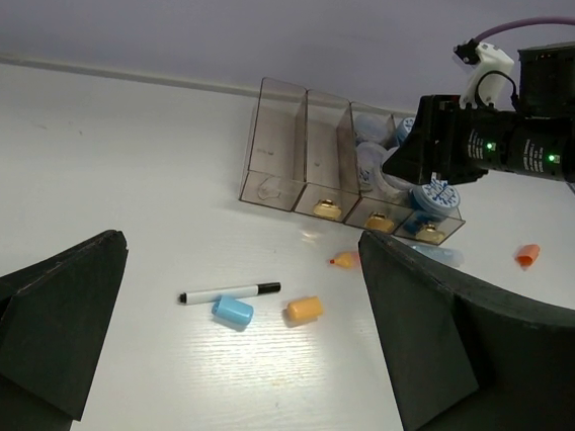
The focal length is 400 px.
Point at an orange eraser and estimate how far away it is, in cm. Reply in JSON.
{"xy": [529, 253], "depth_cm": 61.6}
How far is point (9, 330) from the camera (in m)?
0.08
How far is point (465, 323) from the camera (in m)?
0.07
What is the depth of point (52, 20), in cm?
61.3
